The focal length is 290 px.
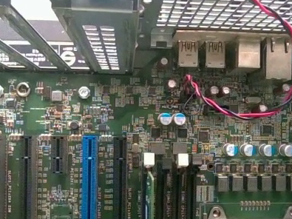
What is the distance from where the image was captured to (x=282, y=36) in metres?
0.18

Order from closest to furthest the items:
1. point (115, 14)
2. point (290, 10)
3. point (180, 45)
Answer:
point (115, 14) → point (290, 10) → point (180, 45)

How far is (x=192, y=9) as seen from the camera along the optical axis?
0.15 metres

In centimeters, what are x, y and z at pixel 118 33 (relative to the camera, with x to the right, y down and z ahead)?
(-1.1, -3.0, 11.7)

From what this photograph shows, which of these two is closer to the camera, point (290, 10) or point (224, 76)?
point (290, 10)

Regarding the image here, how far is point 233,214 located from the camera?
0.668 feet

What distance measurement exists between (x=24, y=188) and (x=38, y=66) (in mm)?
82

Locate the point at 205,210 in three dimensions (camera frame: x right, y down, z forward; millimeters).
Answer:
(43, 72, 203)

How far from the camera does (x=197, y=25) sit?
0.17 meters

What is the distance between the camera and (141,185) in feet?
0.66

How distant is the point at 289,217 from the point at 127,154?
0.13 metres

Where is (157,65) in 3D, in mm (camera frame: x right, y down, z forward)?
(8, -30, 206)

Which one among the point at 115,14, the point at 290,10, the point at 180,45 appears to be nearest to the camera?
the point at 115,14

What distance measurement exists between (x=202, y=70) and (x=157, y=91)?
0.114 ft

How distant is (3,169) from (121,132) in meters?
0.08

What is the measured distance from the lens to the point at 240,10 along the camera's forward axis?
0.15m

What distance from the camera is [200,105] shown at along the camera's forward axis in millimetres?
208

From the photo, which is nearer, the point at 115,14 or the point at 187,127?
the point at 115,14

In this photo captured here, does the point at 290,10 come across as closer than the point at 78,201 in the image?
Yes

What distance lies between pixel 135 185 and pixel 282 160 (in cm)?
10.7

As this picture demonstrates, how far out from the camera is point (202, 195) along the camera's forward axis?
0.667 ft

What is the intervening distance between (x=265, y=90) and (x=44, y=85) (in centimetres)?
15.6

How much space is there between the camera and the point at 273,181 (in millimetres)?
205
